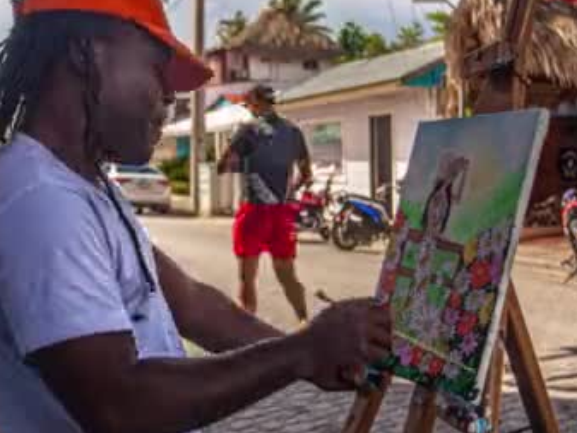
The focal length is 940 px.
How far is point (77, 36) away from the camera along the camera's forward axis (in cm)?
147

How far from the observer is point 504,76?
2909 mm

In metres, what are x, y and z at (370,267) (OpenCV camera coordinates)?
(1.10, 0.69, 12.56)

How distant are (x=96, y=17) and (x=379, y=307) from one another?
2.23ft

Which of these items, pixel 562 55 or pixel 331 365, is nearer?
pixel 331 365

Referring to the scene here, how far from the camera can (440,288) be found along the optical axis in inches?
109

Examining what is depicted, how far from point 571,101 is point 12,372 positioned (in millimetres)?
15379

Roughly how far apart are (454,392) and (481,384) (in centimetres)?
11

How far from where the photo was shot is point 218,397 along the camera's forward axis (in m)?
1.43

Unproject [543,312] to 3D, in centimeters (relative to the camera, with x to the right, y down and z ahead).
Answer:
(240, 90, 888)

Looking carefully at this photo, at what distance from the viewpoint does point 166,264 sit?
2078 millimetres

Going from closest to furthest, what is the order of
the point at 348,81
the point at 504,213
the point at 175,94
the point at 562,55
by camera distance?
the point at 175,94
the point at 504,213
the point at 562,55
the point at 348,81

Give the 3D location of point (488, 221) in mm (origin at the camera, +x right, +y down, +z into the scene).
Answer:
(559, 14, 2635)

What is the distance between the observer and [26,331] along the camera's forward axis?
1.30 meters

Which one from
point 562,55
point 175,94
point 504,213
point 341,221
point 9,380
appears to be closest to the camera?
point 9,380

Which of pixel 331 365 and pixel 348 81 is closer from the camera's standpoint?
pixel 331 365

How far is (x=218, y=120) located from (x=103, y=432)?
1049 inches

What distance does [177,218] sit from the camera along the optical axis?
22721mm

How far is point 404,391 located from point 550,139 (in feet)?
34.0

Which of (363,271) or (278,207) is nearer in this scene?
(278,207)

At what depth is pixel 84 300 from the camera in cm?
130

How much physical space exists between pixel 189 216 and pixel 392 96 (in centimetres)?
720

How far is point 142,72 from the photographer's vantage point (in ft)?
4.96
